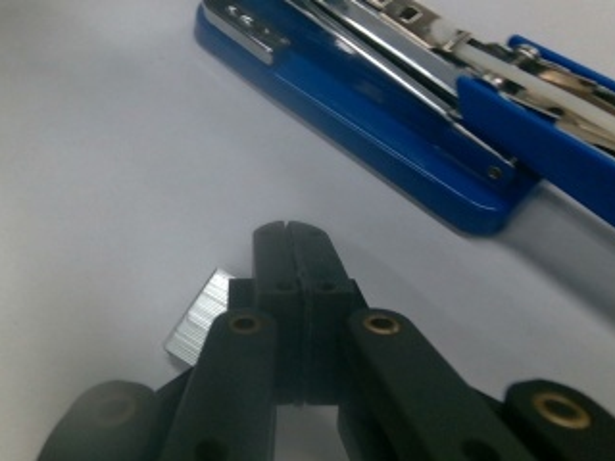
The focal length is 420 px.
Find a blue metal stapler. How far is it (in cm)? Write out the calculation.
Pixel: (471, 120)
Edges: (407, 191), (461, 31)
Span in pixels = sqrt((461 - 407)^2 + (191 - 31)^2) = 169 px
True span: about 4.5 cm
Depth = focal length * true span / span in pixels = 420 * 4.5 / 169 = 11.2 cm
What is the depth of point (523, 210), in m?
0.120
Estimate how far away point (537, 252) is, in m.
0.114
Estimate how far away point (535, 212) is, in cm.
12.0
